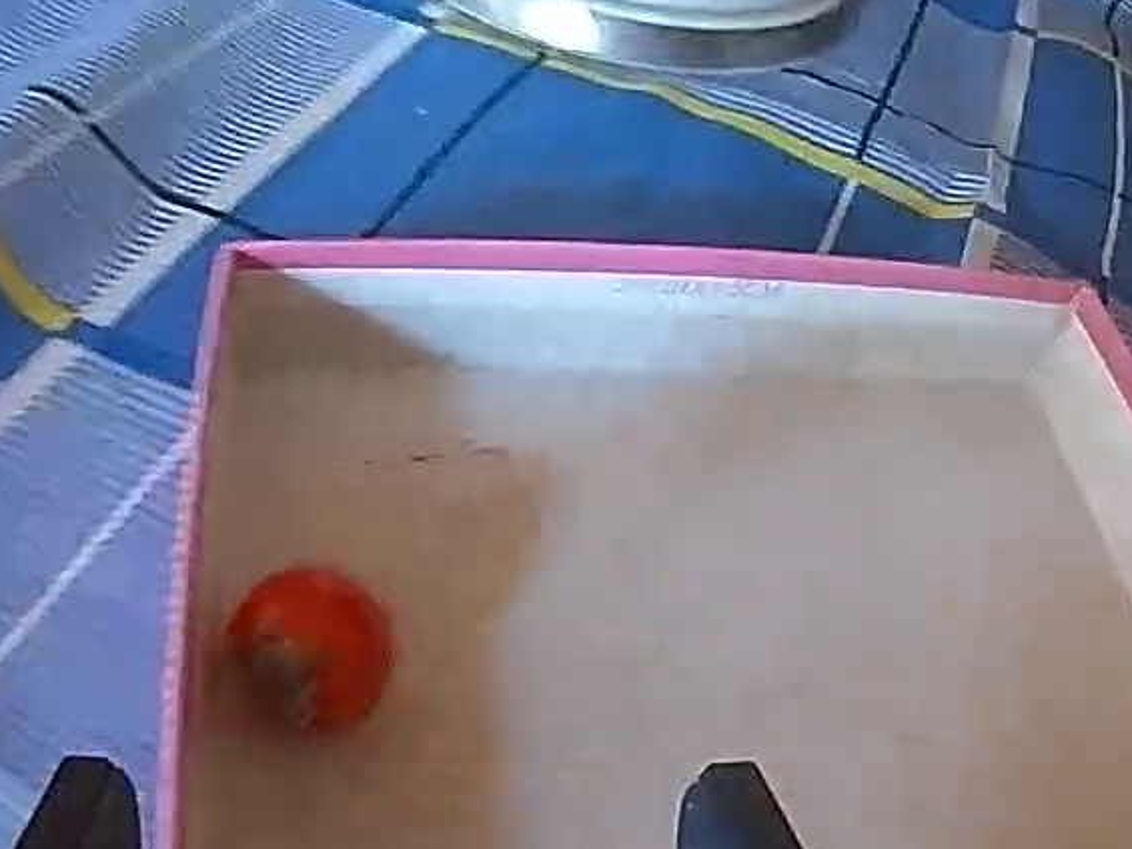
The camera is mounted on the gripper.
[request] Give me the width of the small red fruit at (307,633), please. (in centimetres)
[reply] 2.3 centimetres.
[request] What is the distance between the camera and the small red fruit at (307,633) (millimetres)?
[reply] 180 millimetres.
